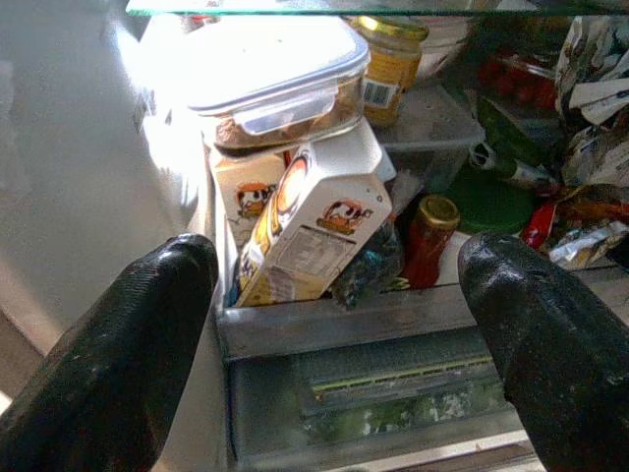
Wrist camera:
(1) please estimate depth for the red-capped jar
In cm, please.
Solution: 36.3 centimetres
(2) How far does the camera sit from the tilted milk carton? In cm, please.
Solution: 31.1 centimetres
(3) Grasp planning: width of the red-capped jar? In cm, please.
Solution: 3.7 centimetres
